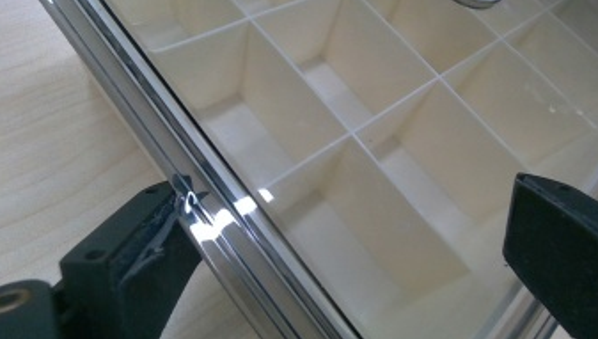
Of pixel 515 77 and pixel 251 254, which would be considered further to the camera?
pixel 515 77

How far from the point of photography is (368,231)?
0.533ft

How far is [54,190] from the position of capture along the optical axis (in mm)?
155

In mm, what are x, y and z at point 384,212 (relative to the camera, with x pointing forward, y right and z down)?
(148, 33, 17)

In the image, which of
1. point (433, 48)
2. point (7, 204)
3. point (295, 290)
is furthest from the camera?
point (433, 48)

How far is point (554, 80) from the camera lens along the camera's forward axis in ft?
0.759

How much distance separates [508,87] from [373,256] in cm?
12.0

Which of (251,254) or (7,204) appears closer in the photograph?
(251,254)

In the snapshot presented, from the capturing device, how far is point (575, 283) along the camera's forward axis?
0.225ft

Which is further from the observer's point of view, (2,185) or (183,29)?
(183,29)

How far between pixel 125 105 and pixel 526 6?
236 millimetres

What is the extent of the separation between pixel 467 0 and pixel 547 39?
0.197 feet

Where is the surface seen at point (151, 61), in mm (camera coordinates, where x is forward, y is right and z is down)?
(95, -36, -26)

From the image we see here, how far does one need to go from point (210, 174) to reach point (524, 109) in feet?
0.615

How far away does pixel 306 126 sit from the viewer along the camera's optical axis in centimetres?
16.2

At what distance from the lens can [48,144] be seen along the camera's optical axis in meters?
0.163

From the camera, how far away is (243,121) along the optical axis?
186mm

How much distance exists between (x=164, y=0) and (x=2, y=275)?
138 mm

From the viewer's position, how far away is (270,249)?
7.2 centimetres

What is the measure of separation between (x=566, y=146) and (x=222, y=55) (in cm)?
17.3

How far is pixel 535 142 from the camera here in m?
0.203

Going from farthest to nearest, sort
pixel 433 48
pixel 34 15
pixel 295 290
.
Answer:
pixel 433 48, pixel 34 15, pixel 295 290

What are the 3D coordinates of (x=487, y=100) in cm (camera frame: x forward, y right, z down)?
(21.4, 10.7, -3.9)
